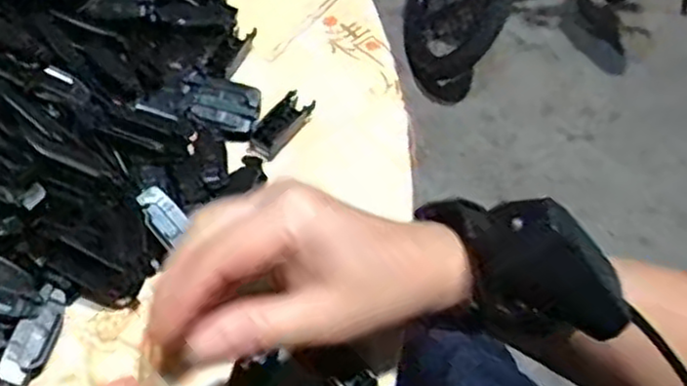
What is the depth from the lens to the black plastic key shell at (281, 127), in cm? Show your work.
Edges: (313, 103), (258, 161)
Actual size across the view ≈ 4.7 cm
Apparent size = √((313 − 258)² + (161 − 103)²) = 80 px
Focal length ≈ 730 px
Depth = focal length × actual size / apparent size = 730 × 4.7 / 80 = 42.9 cm
